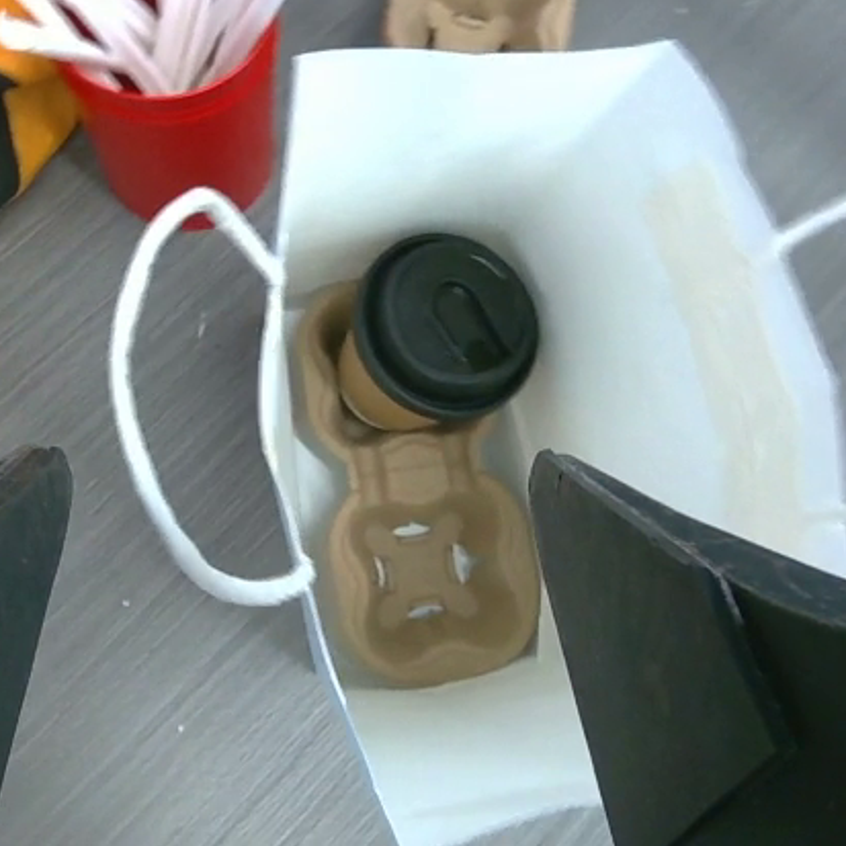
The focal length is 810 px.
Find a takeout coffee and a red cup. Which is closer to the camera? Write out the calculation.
Takeout coffee: pixel (439, 349), depth ≈ 35.0 cm
Red cup: pixel (160, 144), depth ≈ 38.6 cm
Compare the depths: 35.0 < 38.6
Answer: takeout coffee
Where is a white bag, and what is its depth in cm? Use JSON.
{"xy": [588, 164], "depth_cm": 28.6}
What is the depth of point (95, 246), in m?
0.49
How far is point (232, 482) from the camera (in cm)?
46.3
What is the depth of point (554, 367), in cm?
37.7
